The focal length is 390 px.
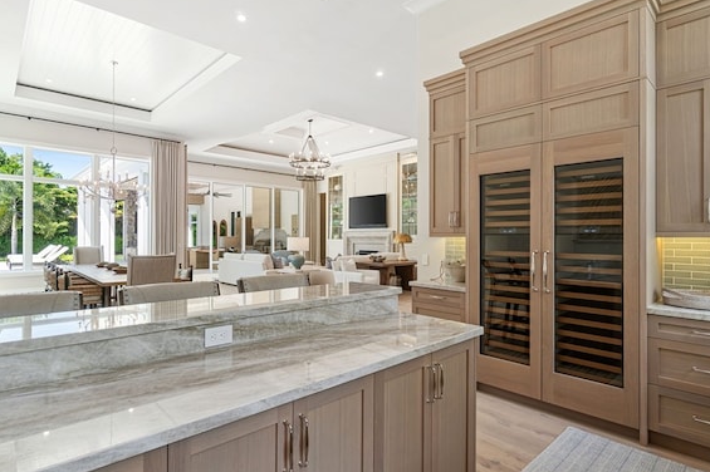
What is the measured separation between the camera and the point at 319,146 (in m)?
10.2

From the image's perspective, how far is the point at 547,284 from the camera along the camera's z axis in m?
2.74

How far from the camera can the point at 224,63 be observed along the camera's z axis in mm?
4939

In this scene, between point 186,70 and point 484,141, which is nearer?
point 484,141

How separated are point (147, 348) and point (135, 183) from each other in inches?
288

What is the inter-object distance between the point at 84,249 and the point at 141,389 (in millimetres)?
6624

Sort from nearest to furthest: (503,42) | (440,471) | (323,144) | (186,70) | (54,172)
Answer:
(440,471), (503,42), (186,70), (54,172), (323,144)

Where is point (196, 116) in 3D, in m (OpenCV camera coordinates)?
(-2.83, -2.14, 6.78)

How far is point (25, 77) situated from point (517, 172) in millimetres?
6867

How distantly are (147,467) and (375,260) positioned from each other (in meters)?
7.53

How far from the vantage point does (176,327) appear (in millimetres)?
1383

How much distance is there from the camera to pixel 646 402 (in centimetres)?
237

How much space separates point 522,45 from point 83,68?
5656 millimetres

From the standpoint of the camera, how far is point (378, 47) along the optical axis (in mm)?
4368

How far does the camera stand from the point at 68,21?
13.8ft

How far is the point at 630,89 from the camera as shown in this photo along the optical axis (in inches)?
94.5

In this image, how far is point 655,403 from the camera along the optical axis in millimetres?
2362

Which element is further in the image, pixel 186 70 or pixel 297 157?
pixel 297 157

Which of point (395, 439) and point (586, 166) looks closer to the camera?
point (395, 439)

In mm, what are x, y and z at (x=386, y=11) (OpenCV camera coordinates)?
(295, -2150, 3725)

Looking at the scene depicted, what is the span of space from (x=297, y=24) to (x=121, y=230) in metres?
6.38

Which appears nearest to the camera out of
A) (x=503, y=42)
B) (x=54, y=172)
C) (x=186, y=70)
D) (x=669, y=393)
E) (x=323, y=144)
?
(x=669, y=393)

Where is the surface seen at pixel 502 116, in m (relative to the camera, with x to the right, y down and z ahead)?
(1.10, -0.90, 2.95)
